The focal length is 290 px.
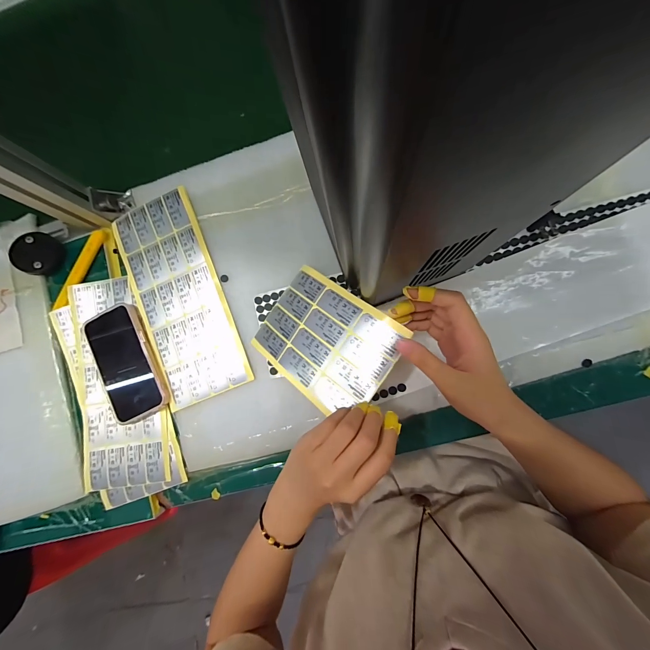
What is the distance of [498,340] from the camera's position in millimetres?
337

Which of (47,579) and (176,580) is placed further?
(176,580)

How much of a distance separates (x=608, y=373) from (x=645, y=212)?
0.591ft

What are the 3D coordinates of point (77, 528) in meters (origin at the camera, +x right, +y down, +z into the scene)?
(-0.328, 0.269, 0.390)

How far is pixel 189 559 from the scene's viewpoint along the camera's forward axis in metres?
1.167

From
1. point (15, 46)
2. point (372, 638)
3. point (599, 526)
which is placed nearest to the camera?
point (372, 638)

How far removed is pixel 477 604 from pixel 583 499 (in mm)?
200

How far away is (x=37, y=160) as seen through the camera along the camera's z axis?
1.116 ft

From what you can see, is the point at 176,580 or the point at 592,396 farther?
the point at 176,580

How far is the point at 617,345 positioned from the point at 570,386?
6.5 centimetres

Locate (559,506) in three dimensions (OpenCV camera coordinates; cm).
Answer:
(26.6, 20.6, 33.4)

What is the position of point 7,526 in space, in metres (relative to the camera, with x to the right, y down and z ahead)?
(-0.434, 0.277, 0.404)

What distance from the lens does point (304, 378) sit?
1.054ft

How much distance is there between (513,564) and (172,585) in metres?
1.492

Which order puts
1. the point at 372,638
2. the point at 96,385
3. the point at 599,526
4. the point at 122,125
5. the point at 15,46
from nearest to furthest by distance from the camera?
the point at 372,638 < the point at 599,526 < the point at 96,385 < the point at 15,46 < the point at 122,125

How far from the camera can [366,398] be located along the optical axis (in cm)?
29.3

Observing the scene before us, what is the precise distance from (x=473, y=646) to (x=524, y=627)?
0.112 ft

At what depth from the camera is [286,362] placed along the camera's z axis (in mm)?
335

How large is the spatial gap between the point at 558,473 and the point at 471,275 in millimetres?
228

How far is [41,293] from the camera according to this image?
1.368 ft

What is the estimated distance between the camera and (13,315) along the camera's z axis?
1.375 feet

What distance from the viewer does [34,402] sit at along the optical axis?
40.9cm

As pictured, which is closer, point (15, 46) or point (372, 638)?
point (372, 638)
